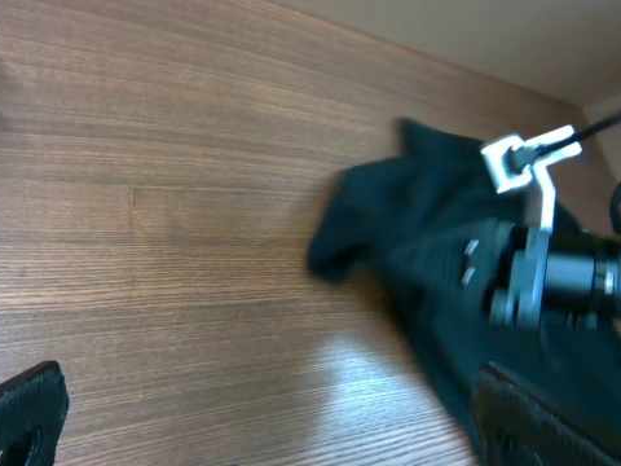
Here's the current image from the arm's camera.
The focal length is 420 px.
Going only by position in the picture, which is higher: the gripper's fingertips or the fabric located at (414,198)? The fabric located at (414,198) is higher in the picture.
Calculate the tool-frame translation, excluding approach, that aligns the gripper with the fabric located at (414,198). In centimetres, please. The gripper should go 16.7 cm to the right and 10.8 cm down.
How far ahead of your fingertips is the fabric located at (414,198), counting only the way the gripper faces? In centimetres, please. The fabric located at (414,198) is 39.3 cm ahead.
